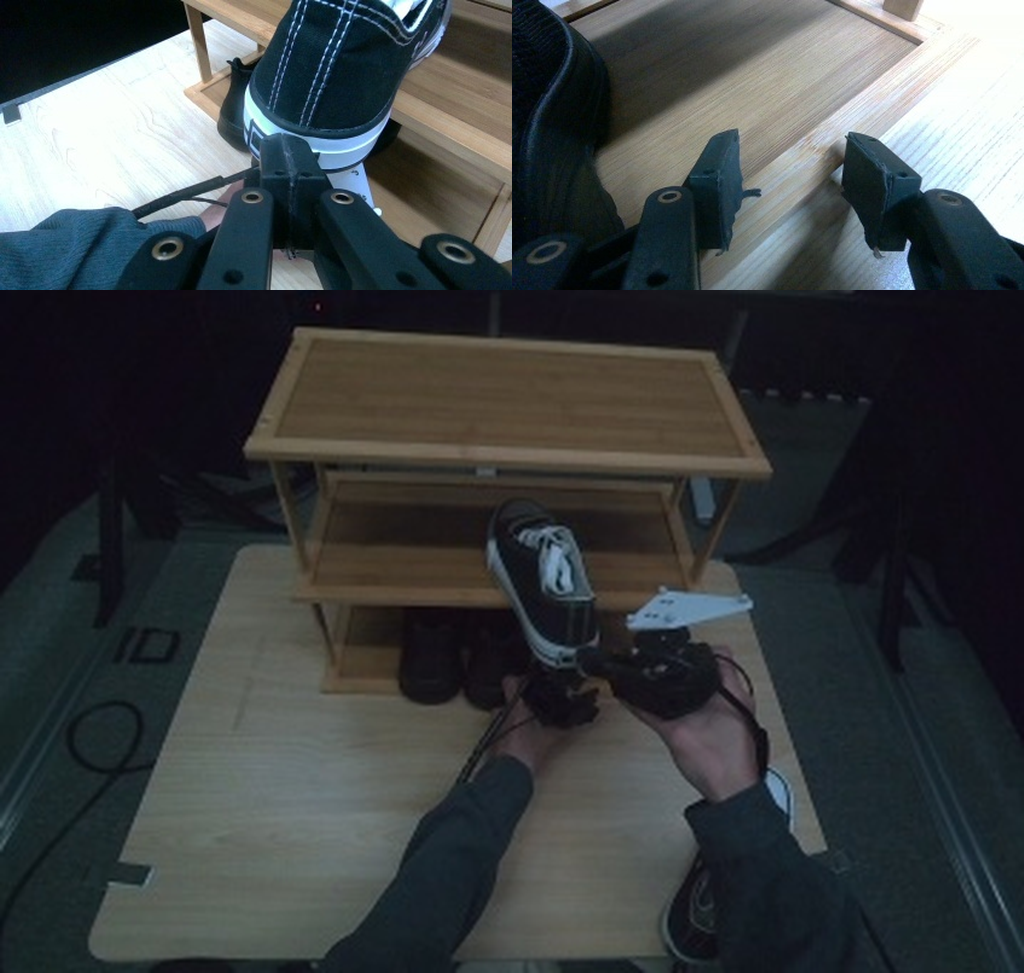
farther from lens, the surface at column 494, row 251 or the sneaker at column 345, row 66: surface at column 494, row 251
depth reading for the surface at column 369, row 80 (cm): 12.4
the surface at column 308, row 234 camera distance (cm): 8.1
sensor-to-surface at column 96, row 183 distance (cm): 35.6
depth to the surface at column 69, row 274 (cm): 18.2
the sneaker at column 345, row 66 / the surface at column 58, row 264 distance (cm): 22.9
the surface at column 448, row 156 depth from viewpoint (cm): 37.0
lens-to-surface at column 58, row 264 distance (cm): 18.7
